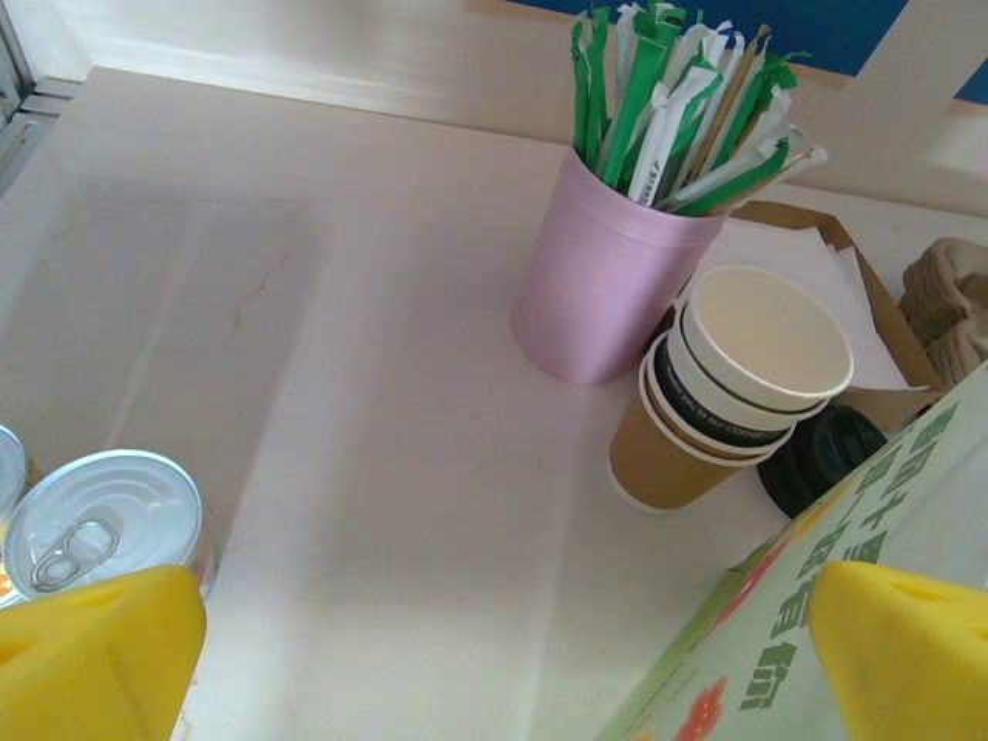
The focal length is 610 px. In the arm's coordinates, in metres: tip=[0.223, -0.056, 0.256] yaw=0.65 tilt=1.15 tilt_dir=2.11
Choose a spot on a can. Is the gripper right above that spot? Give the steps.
Can: pixel (118, 513)
Going straight down, the gripper lands: below the image
Offset right in the image ≈ -0.131 m
Offset up in the image ≈ 0.090 m
Image right, in the arm's axes = (cos(yaw), sin(yaw)) = (cos(0.65), sin(0.65)) = (0.796, 0.605)
Image up, in the arm's axes = (-sin(yaw), cos(yaw)) = (-0.605, 0.796)
Move = offset right * image right + offset up * image up = -0.131 * (0.796, 0.605) + 0.090 * (-0.605, 0.796) = (-0.159, -0.008) m
Goal = tip + move = (0.223, -0.056) + (-0.159, -0.008) = (0.064, -0.064) m
Length of the move = sqrt((-0.159)^2 + (-0.008)^2) = 0.159 m
Lined up (within 0.02 m)? 0.159 >= 0.02, so no
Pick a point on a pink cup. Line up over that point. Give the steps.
Pink cup: pixel (612, 263)
Going straight down, the gripper lands: below the image
Offset right in the image ≈ 0.101 m
Offset up in the image ≈ 0.250 m
Image right, in the arm's axes = (cos(yaw), sin(yaw)) = (cos(0.65), sin(0.65)) = (0.796, 0.605)
Image up, in the arm's axes = (-sin(yaw), cos(yaw)) = (-0.605, 0.796)
Move = offset right * image right + offset up * image up = 0.101 * (0.796, 0.605) + 0.250 * (-0.605, 0.796) = (-0.071, 0.260) m
Goal = tip + move = (0.223, -0.056) + (-0.071, 0.260) = (0.152, 0.204) m
Length of the move = sqrt((-0.071)^2 + 0.260^2) = 0.270 m
Lined up to begin with (within 0.02 m)? 0.270 >= 0.02, so no
